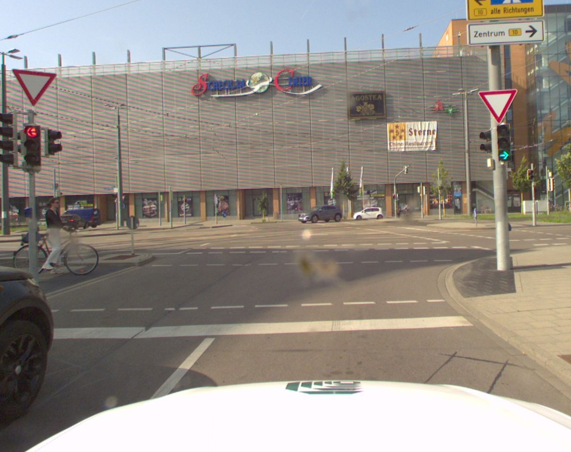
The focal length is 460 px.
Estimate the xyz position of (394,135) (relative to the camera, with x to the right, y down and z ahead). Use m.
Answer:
(15.28, -12.46, 62.92)

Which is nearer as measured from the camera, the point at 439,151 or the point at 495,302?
the point at 495,302

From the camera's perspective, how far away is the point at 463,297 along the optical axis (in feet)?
23.9

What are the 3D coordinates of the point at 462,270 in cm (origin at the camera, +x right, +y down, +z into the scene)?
(402, 99, 1016)

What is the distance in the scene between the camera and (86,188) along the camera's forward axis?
6981 cm

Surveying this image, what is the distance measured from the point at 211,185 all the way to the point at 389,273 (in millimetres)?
58437

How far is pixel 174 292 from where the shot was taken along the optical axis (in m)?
8.44

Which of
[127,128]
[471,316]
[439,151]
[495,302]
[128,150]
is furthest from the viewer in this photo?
[127,128]

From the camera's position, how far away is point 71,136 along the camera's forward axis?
226 feet

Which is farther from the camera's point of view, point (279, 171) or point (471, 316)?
point (279, 171)

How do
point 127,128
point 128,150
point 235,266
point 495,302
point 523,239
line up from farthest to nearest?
point 127,128 → point 128,150 → point 523,239 → point 235,266 → point 495,302

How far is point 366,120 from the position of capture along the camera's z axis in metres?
63.4

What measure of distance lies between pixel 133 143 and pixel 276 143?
68.2ft

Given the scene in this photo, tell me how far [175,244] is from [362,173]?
4580cm

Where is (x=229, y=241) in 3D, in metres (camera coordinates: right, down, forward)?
(-2.33, 0.65, 19.68)

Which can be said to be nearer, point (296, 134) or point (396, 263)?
point (396, 263)

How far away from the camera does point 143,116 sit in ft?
222

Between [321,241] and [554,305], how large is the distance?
484 inches

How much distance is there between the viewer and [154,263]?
12652 millimetres

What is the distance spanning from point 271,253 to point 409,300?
785 centimetres

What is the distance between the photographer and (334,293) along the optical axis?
8018 mm

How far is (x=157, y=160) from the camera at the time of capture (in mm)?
67490

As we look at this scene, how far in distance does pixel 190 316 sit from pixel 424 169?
60515mm
